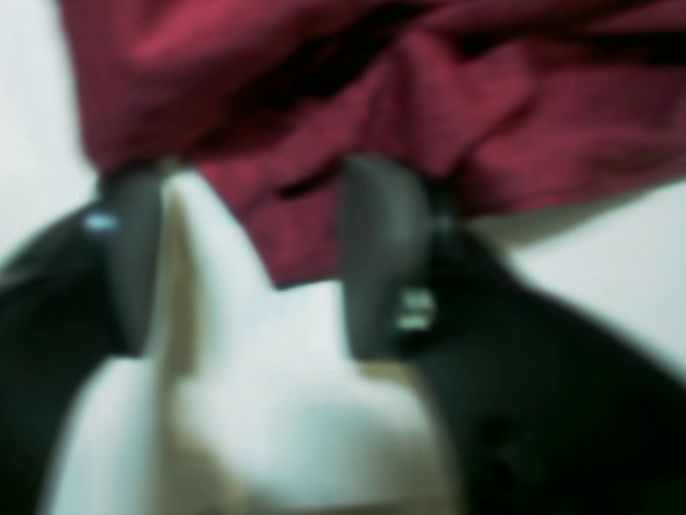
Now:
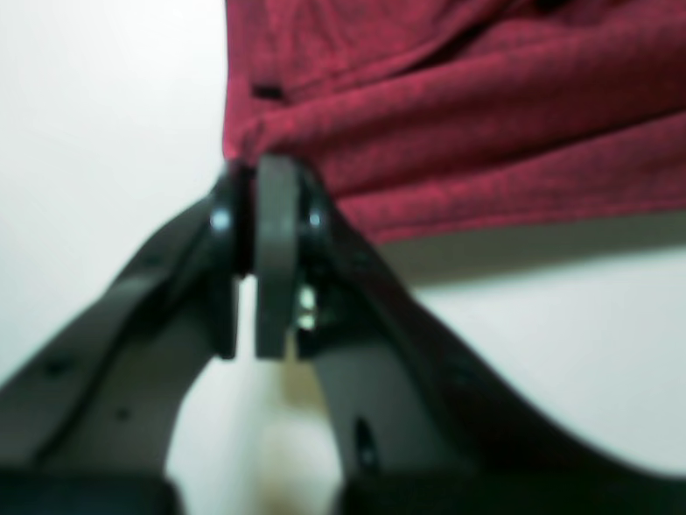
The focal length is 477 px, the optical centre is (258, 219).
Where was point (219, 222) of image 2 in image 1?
on the gripper
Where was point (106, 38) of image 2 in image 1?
out of view
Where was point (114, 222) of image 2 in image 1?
out of view
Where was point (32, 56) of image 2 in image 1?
out of view
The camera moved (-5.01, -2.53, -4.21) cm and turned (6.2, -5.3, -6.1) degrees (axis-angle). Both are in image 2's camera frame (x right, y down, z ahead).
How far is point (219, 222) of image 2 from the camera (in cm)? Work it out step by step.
Same point in image 1: it moves with the camera, so can't triangulate
Depth ≈ 9.2 cm
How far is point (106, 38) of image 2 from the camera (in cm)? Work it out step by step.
Same point in image 1: out of view, so can't triangulate
Depth ≈ 18.7 cm
